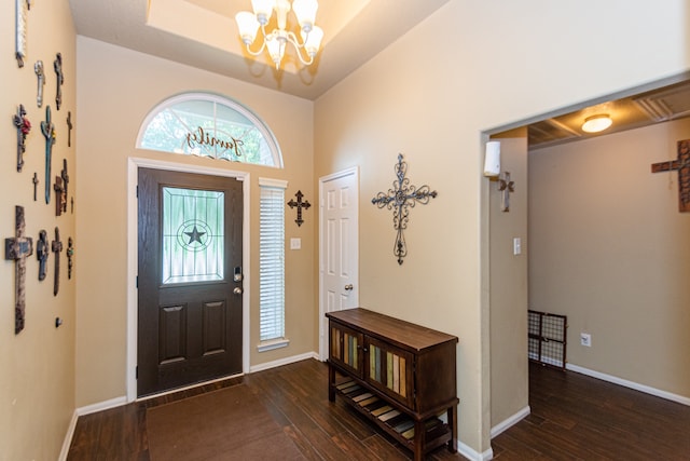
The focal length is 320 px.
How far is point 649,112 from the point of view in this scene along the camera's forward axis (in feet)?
8.87

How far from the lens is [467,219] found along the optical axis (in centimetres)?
214

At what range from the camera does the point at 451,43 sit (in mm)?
2254

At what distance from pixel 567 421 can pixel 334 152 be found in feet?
10.3

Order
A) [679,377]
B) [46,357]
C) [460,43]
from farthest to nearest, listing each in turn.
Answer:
[679,377] > [460,43] > [46,357]

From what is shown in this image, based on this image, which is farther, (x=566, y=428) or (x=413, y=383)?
(x=566, y=428)

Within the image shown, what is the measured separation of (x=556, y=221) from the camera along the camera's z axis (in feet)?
11.7

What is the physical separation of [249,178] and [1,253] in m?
2.37

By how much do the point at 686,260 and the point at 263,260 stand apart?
390 cm

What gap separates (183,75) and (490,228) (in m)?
3.07

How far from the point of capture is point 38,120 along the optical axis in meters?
1.52

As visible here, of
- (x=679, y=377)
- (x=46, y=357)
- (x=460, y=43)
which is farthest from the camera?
(x=679, y=377)

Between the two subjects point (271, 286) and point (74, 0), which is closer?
point (74, 0)

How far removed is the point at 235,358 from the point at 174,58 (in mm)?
2967

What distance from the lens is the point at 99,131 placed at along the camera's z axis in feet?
8.81

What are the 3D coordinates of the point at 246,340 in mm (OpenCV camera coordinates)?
(-1031, 1150, 3348)

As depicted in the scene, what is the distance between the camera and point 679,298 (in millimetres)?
2781

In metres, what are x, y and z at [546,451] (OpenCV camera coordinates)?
(1.33, 1.46, 2.12)

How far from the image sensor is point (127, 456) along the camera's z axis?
6.91ft

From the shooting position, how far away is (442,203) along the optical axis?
2.32 metres

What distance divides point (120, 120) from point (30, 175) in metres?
1.61

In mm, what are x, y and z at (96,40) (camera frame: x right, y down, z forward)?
(-2069, -1580, 2666)

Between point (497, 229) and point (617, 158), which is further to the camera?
point (617, 158)
